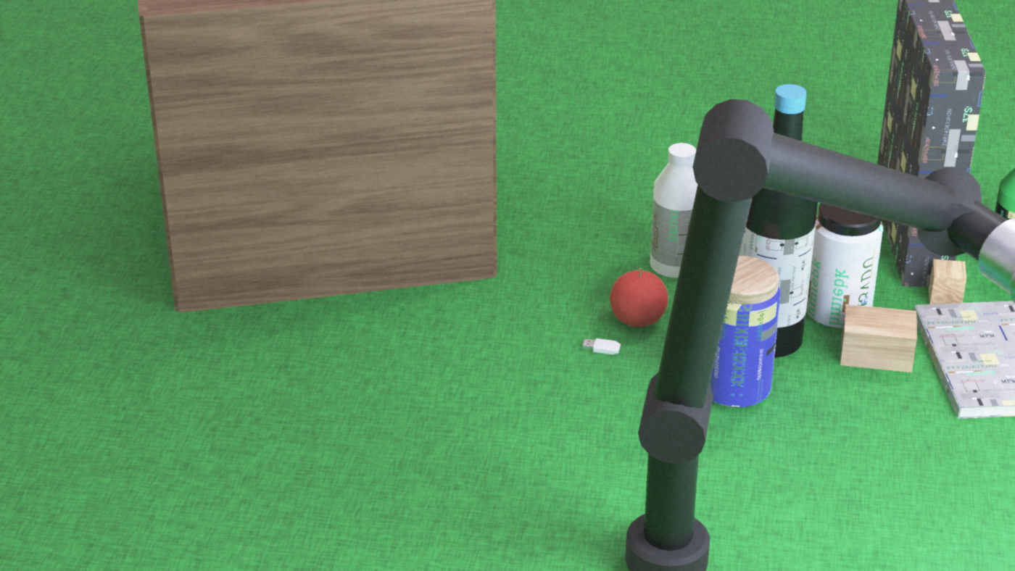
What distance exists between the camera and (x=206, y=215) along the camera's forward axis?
78.66 inches

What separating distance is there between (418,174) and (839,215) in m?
0.452

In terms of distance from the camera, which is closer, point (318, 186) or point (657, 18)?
point (318, 186)

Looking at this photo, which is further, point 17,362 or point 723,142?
point 17,362

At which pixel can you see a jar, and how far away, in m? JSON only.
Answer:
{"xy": [747, 336], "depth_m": 1.860}

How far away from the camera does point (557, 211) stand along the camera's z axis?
223.5 centimetres

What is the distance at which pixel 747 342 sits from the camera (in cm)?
186.4

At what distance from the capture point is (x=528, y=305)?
207.1 centimetres

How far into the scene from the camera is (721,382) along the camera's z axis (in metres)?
1.899

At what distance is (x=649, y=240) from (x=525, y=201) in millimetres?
169

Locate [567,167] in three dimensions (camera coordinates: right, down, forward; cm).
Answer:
(7.4, -14.8, 232.1)

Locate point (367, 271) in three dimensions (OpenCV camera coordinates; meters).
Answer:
(-0.156, -0.016, 2.078)

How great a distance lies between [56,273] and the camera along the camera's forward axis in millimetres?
2124

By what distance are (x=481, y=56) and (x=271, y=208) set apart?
0.281 meters

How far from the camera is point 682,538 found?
1.683 meters

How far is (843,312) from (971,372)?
15.3 centimetres

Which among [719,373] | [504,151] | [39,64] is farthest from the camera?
[39,64]

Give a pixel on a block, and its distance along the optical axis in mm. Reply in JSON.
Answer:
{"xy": [879, 338], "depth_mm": 1951}

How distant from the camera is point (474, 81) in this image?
1.971 meters
